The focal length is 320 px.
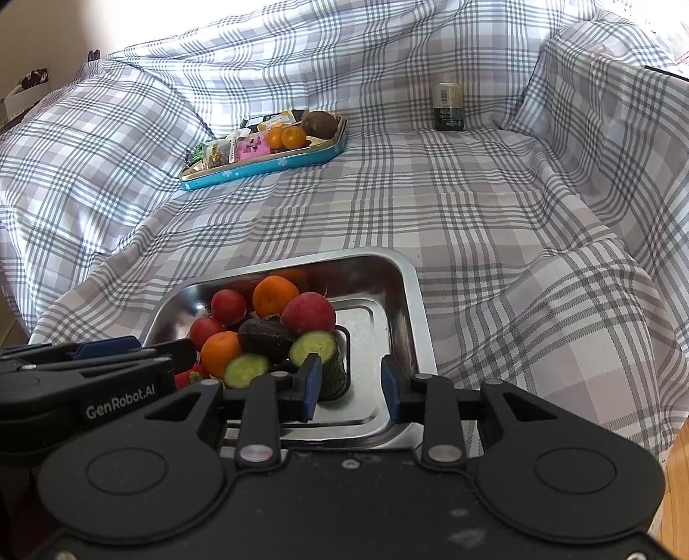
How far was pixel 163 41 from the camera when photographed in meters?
0.471

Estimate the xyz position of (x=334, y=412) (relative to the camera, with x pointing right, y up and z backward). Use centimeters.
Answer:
(-1.3, -9.2, -21.6)

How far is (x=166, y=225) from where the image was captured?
1.434 ft

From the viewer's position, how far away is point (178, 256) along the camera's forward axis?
35.2 cm

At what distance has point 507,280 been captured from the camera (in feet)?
0.866

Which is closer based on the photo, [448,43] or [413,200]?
[413,200]

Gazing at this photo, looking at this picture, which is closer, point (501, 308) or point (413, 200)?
point (501, 308)

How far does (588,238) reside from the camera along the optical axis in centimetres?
23.0

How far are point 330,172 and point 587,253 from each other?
1.185ft

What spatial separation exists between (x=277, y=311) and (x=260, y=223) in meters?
0.156

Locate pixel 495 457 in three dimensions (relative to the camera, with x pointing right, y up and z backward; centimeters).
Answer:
(2.8, -3.4, -5.2)

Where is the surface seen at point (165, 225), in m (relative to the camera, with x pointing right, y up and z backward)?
(-0.291, 0.090, -0.437)

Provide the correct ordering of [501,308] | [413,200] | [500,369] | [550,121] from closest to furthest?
[500,369], [501,308], [413,200], [550,121]

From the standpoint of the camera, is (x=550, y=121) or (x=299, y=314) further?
(x=550, y=121)

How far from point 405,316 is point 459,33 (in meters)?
0.538

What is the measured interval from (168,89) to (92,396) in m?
0.768

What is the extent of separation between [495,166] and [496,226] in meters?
0.156

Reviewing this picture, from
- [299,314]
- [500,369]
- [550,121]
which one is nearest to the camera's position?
[500,369]

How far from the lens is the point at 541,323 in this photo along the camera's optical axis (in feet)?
0.554

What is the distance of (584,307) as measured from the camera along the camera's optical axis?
0.151 metres

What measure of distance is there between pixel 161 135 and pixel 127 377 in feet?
2.130

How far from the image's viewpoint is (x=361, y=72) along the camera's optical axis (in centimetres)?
54.1

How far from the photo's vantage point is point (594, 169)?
0.308 metres
